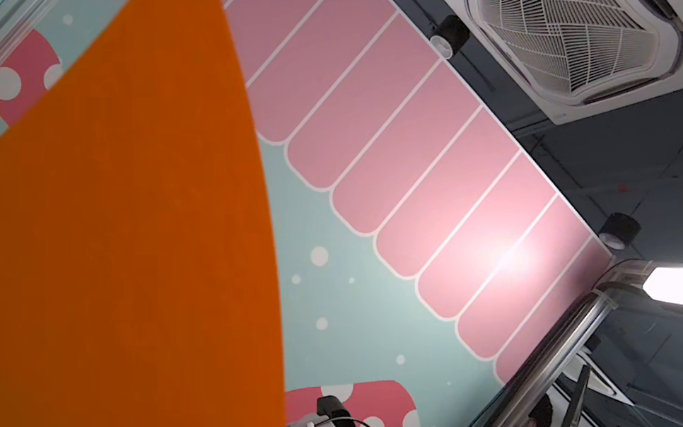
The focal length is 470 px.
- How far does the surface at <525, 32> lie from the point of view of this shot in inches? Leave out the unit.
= 93.2
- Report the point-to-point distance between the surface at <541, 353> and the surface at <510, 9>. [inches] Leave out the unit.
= 72.8
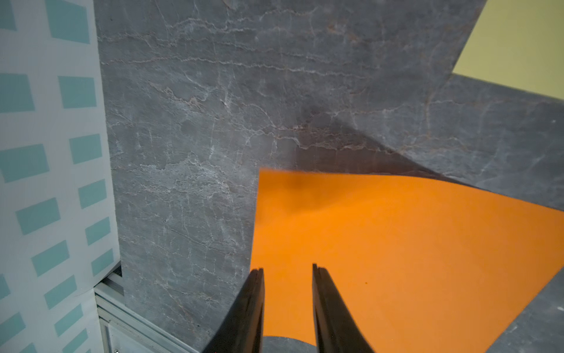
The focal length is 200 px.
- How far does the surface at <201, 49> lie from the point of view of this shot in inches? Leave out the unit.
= 5.4
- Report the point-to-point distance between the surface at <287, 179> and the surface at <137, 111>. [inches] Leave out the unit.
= 5.6
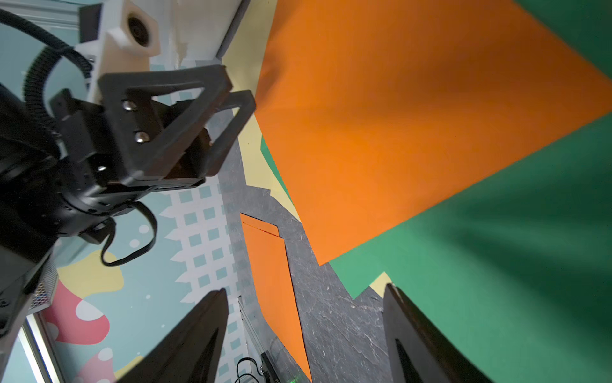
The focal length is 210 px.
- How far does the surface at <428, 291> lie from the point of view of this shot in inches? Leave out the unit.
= 4.7
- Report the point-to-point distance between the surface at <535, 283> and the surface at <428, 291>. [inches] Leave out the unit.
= 1.8
